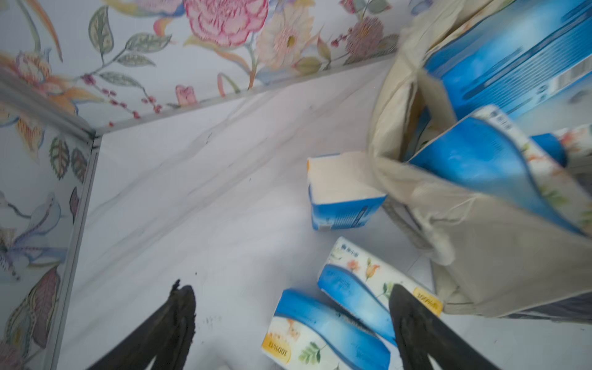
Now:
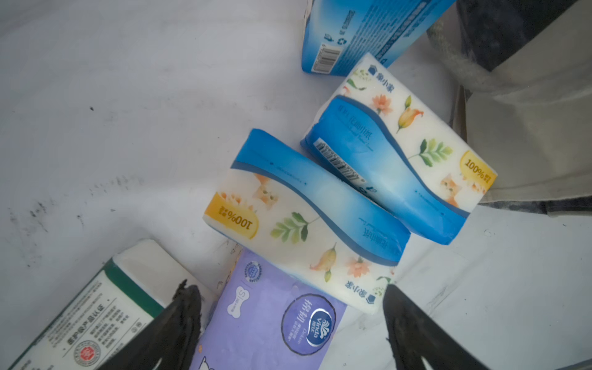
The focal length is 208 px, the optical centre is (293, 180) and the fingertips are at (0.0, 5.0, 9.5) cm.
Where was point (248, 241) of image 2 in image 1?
[286, 364]
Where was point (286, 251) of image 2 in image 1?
out of view
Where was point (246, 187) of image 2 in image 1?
[282, 328]
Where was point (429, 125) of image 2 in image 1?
[386, 273]
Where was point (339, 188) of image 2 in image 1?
[336, 322]
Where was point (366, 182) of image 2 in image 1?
[354, 315]
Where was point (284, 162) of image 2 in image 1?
[302, 309]
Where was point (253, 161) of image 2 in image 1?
[285, 310]
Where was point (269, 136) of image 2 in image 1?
[293, 292]
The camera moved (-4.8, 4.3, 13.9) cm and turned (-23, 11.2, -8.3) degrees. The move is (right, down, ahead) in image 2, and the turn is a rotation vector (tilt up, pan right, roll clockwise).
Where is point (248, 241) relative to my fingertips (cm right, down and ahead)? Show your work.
Same point in image 1: (286, 364)
Lens distortion: small
Without the rotation = (286, 364) rotated by (23, -11.2, 8.3) degrees = (234, 248)
Parallax in x = 234 - 248 = -14 px
Pixels from centre = 234 - 293 = -59 px
Depth = (focal length * move right - pixels from centre * move ahead) / parallax = (208 * (-4.8) - (-59) * 13.9) / (-14) = (-998.4 - (-820.1)) / (-14) = -178.3 / (-14) = 12.7 cm
Right of the camera: about -2.8 cm
Down from the camera: about 3.5 cm
From the fingertips = (right, down, depth) - fingertips = (-2.8, 3.5, 12.7) - (0.0, 5.0, 9.5) = (-2.8, -1.5, 3.2) cm
Between the fingers? no
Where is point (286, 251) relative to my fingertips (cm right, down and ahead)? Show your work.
Same point in image 1: out of view, so can't triangulate
Depth by eye: about 13.3 cm
Right of the camera: about -0.4 cm
Down from the camera: about 4.3 cm
From the fingertips = (right, down, depth) - fingertips = (-0.4, 4.3, 13.3) - (0.0, 5.0, 9.5) = (-0.4, -0.7, 3.8) cm
Between the fingers? no
